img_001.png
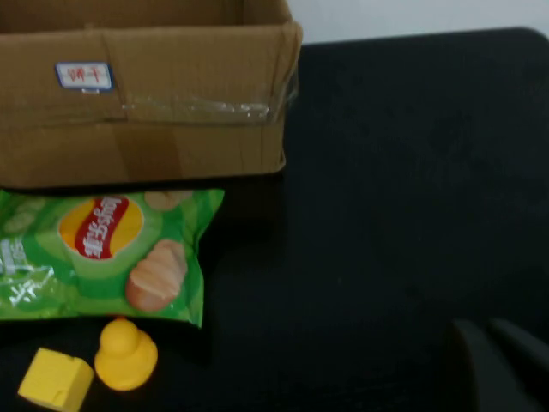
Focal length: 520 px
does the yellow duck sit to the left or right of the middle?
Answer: left
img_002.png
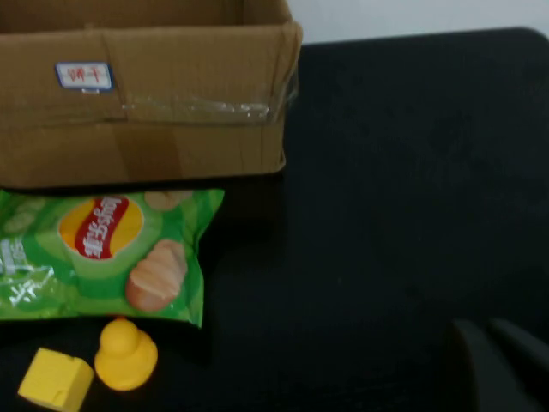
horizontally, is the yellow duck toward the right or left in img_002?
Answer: left
